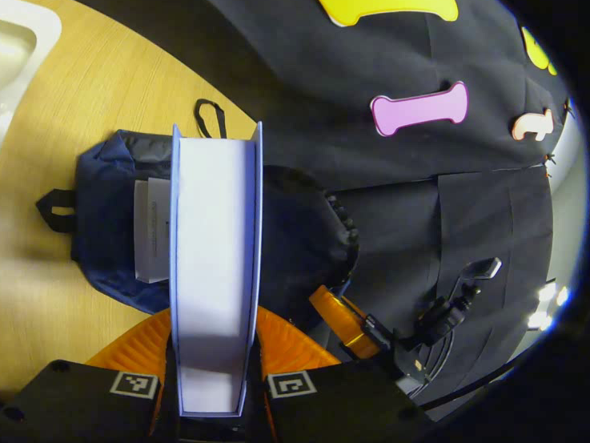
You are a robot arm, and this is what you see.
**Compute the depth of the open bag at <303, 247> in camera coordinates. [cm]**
27

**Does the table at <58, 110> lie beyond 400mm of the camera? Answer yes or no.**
No

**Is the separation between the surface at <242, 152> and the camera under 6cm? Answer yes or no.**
No

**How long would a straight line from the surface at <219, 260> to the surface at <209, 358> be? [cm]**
6

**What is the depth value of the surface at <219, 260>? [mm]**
108

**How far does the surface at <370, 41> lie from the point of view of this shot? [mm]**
366

